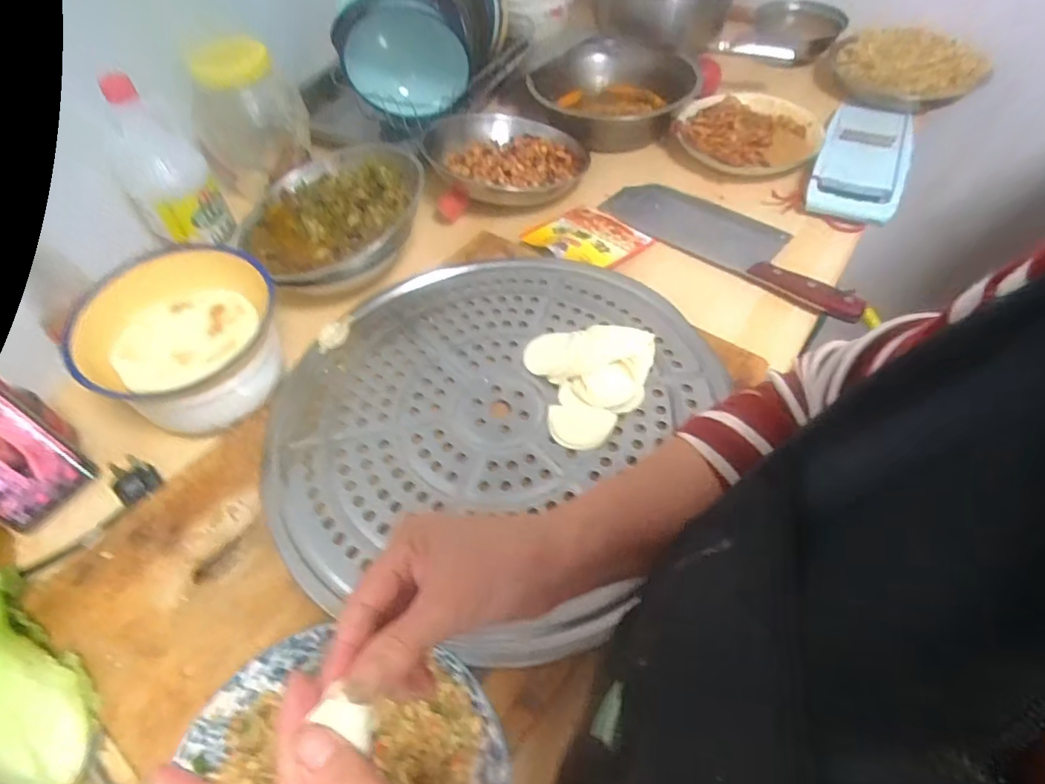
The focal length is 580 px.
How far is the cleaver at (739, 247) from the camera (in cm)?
68.2
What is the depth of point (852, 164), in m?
0.740
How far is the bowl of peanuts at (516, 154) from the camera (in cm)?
76.4
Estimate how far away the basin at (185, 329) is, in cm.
53.8
